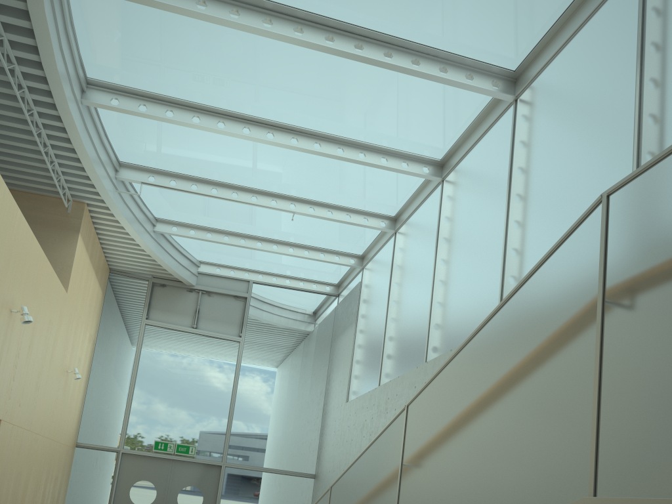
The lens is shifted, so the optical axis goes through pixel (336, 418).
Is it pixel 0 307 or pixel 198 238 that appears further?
pixel 198 238

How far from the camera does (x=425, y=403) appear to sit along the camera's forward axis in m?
3.00

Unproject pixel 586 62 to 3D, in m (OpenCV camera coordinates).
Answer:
(2.14, -3.05, 4.78)

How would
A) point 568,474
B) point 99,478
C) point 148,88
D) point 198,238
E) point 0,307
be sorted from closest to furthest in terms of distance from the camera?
point 568,474 < point 0,307 < point 148,88 < point 198,238 < point 99,478

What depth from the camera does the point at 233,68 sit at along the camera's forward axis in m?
6.00

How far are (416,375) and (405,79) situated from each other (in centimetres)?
335

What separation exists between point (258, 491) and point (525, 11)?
29.0ft

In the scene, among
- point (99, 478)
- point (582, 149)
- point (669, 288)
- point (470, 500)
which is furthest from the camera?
point (99, 478)

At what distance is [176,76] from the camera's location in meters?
6.17

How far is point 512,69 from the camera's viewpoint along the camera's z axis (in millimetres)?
5773

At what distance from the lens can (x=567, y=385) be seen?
1.88m

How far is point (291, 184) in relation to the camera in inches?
327

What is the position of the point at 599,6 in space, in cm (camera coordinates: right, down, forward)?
(222, -348, 470)

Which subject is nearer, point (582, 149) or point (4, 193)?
point (582, 149)

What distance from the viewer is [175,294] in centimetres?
1149

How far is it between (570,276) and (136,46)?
584 centimetres

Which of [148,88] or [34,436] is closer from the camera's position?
[148,88]

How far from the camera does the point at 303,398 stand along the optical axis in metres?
11.9

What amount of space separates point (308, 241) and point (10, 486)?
20.9 feet

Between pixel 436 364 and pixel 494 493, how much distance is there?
462cm

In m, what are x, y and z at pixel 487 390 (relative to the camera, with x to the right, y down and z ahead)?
(0.65, -0.12, 2.39)

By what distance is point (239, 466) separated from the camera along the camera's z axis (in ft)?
37.2

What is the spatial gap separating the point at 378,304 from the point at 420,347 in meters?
2.34
